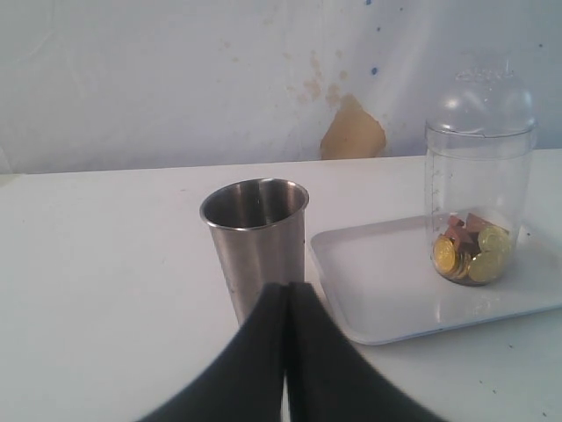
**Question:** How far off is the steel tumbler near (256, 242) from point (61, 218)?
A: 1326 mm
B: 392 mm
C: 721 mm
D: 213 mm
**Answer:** B

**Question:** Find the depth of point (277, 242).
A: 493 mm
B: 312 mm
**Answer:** B

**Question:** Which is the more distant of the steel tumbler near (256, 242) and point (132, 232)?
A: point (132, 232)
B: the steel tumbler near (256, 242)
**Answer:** A

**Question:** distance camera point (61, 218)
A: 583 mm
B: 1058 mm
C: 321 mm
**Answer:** A

